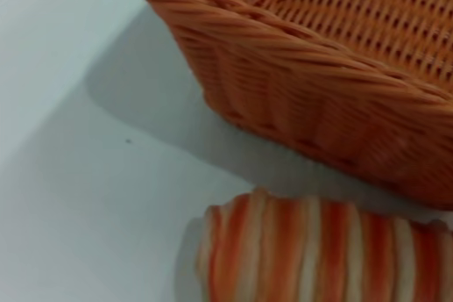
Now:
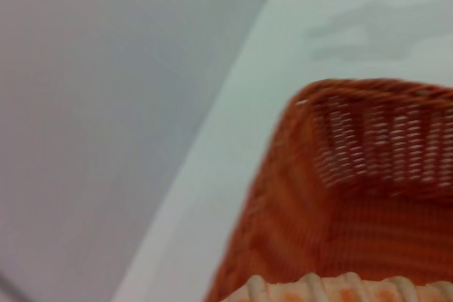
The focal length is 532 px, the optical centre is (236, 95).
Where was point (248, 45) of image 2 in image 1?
out of view
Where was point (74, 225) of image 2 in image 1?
out of view
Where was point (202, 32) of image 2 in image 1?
out of view
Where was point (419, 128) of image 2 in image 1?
out of view
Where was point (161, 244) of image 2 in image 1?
out of view
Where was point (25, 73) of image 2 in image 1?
out of view
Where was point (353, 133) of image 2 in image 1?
out of view
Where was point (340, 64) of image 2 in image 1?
out of view
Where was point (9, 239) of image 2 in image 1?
out of view
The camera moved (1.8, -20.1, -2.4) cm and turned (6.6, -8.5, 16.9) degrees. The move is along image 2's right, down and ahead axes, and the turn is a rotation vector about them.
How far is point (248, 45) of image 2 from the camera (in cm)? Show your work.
Same point in image 1: out of view, so can't triangulate
Depth ~ 57.0 cm
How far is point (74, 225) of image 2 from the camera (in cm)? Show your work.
Same point in image 1: out of view, so can't triangulate
Depth ~ 35.8 cm
